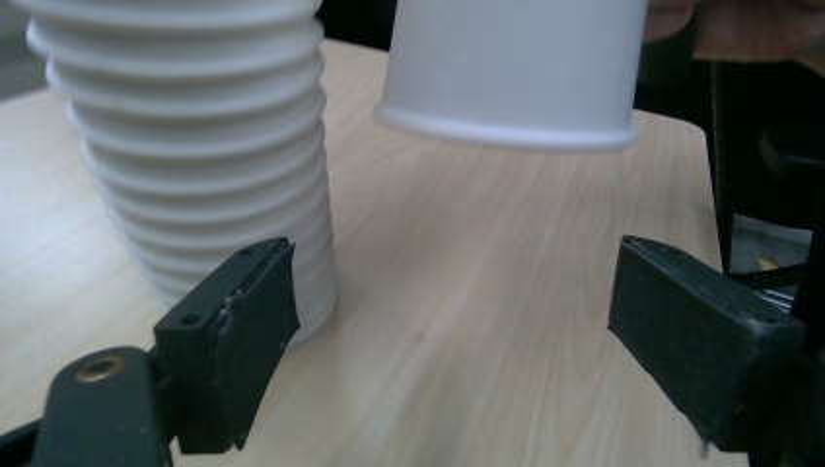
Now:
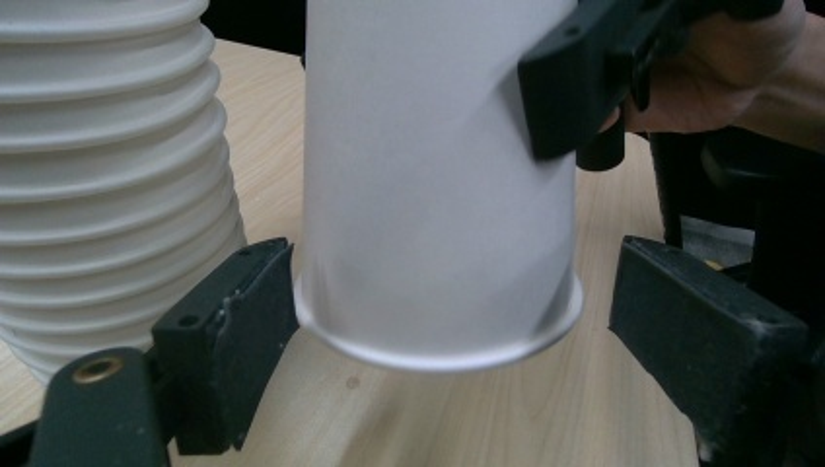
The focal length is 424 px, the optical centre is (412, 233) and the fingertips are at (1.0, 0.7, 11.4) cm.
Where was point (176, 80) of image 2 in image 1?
[286, 68]
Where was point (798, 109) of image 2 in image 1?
out of view
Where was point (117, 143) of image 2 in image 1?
[232, 116]
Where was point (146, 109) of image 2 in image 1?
[259, 91]
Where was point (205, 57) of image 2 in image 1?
[314, 50]
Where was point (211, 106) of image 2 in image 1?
[315, 92]
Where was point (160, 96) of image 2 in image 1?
[272, 80]
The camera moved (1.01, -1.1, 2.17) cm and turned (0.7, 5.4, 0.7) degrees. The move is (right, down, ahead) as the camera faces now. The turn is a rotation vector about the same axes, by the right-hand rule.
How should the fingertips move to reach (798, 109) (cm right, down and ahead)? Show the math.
Same point in image 1: out of view, so can't triangulate
Depth by eye ≈ 20.7 cm
Right of the camera ≈ 19.0 cm
Down from the camera ≈ -6.1 cm
Offset = (right, down, depth) - fingertips = (19.0, -6.1, 20.7) - (1.0, 0.7, 11.4) = (18.0, -6.8, 9.3) cm
Between the fingers? no
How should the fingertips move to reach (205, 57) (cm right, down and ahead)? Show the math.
Same point in image 1: (314, 50)
Lens distortion: small
With the camera's turn undone = (314, 50) rotated by (-0.7, -5.4, -0.7) degrees = (269, 53)
Disparity in x = 269 - 205 = 64 px
Pixels from centre = 269 - 412 = -143 px
Depth = (focal length · move right - pixels from centre · move ahead) / disparity = (424 · 1.01 - (-143) · 2.17) / 64 = (428.24 - (-310.31)) / 64 = 738.55 / 64 = 11.5 cm
Right of the camera = (x - centre x) · depth / focal length = (205 - 412) · 11.5 / 424 = -5.6 cm
Down from the camera = (y - centre y) · depth / focal length = (57 - 233) · 11.5 / 424 = -4.8 cm
Offset = (right, down, depth) - fingertips = (-5.6, -4.8, 11.5) - (1.0, 0.7, 11.4) = (-6.6, -5.5, 0.1) cm
Between the fingers? no
